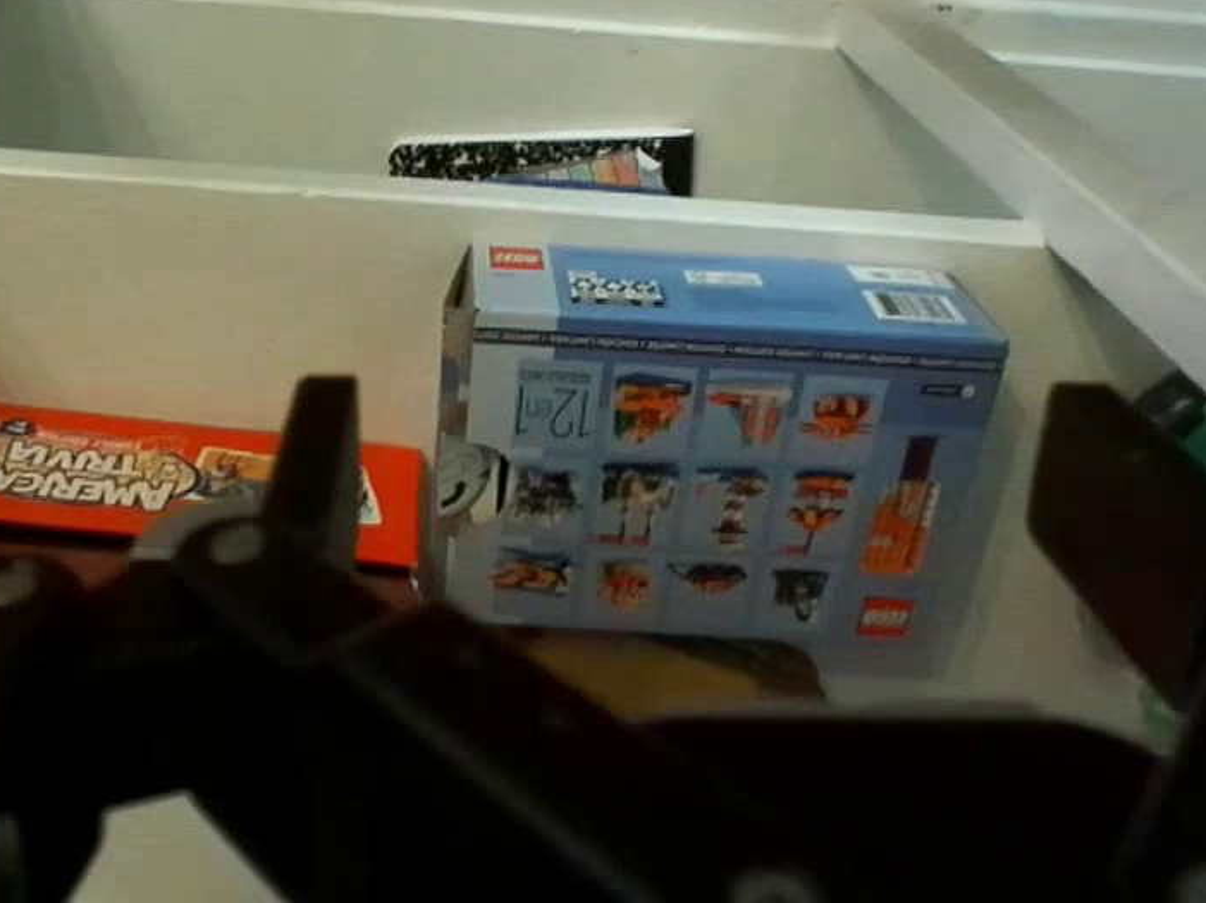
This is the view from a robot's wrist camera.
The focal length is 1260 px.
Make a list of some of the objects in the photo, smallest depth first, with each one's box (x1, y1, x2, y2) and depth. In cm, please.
1. blue lego box: [437, 244, 1008, 666]; 45.1 cm
2. black speckled notebook: [387, 131, 693, 196]; 75.5 cm

